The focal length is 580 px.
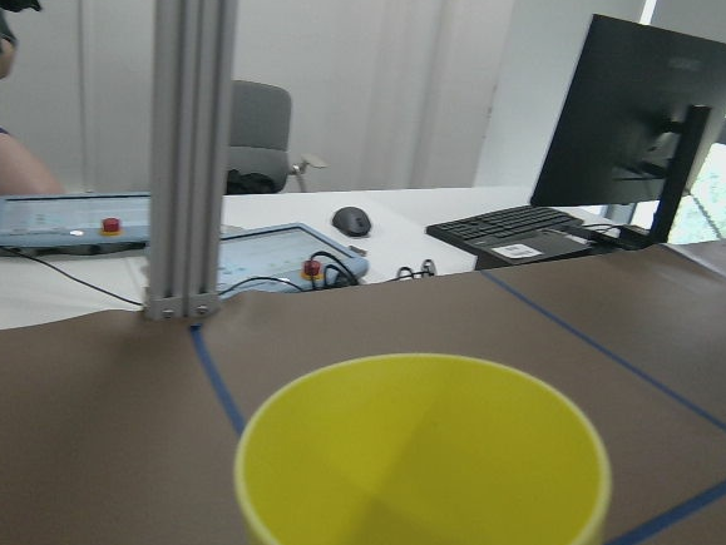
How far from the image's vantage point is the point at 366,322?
0.621m

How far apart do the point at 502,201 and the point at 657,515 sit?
1.176 metres

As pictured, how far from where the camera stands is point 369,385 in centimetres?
13.4

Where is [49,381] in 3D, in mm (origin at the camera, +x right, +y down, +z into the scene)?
(-247, 86, 463)

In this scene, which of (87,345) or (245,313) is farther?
(245,313)

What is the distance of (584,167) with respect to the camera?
101.3 centimetres

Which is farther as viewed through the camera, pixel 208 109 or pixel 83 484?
pixel 208 109

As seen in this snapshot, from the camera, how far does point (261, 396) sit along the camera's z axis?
1.575ft

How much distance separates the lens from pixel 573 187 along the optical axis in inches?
40.36

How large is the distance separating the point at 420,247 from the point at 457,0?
1.616m

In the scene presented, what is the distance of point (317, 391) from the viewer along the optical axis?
12.9cm

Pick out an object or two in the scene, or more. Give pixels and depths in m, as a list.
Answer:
- aluminium post (196, 138): 0.527 m
- yellow cup (421, 464): 0.137 m

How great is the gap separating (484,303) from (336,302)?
0.595ft

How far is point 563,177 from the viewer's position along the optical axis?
3.277ft

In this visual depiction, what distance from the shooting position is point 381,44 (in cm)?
262.6

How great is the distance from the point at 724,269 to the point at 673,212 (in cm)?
18.5

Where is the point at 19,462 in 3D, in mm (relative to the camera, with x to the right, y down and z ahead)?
(-224, 125, 384)
